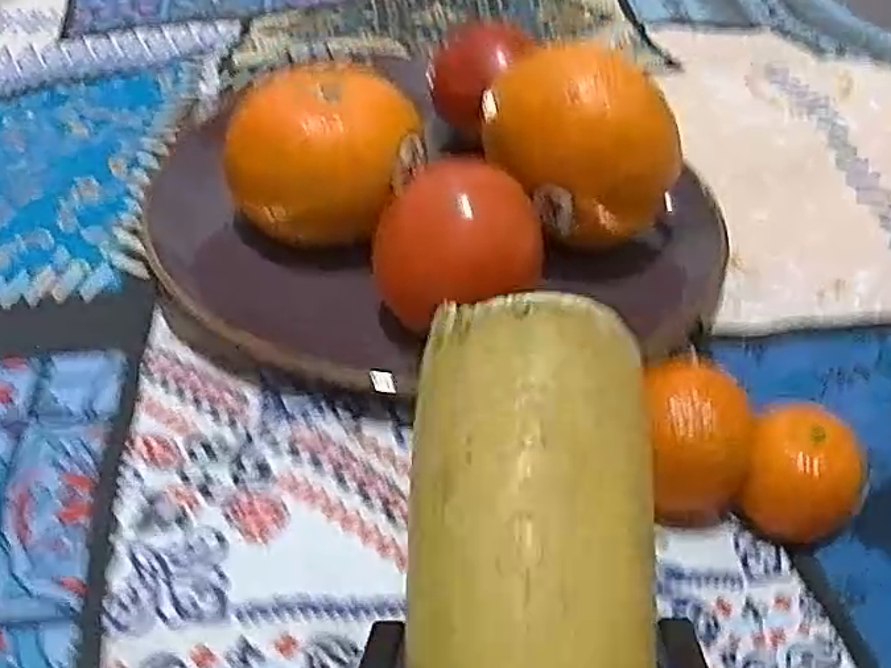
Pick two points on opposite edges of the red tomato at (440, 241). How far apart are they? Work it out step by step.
Actual span ≈ 4.5 cm
Edge pixels: (373, 270), (531, 204)
Span in the image = sqrt((531 - 373)^2 + (270 - 204)^2) = 171 px
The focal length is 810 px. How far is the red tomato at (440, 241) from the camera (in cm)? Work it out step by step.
Distance = focal length * actual span / span in the image = 810 * 4.5 / 171 = 21.3 cm
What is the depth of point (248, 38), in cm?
40.7
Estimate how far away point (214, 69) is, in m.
0.349
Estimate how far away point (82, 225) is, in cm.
24.8
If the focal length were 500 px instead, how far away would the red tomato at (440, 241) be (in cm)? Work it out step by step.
Distance = focal length * actual span / span in the image = 500 * 4.5 / 171 = 13.2 cm
